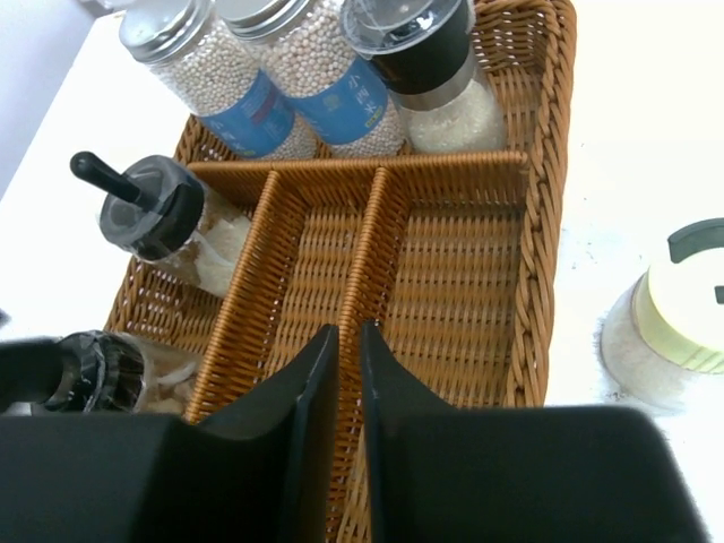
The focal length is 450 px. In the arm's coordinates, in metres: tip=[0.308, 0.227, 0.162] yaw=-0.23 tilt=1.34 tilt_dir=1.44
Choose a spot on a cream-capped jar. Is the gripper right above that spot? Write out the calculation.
Cream-capped jar: at (668, 322)
Where the gripper would land: (451, 401)
Offset right in the image ≈ 0.098 m
Offset up in the image ≈ 0.000 m
Image right, in the arm's axes = (cos(yaw), sin(yaw)) = (cos(-0.23), sin(-0.23)) = (0.974, -0.228)
Image up, in the arm's axes = (-sin(yaw), cos(yaw)) = (0.228, 0.974)
Move = offset right * image right + offset up * image up = 0.098 * (0.974, -0.228) + 0.000 * (0.228, 0.974) = (0.095, -0.022) m
New position = tip + move = (0.308, 0.227) + (0.095, -0.022) = (0.403, 0.205) m
Distance to move = sqrt(0.095^2 + (-0.022)^2) = 0.098 m
Lined up (within 0.02 m)? 0.098 >= 0.02, so no
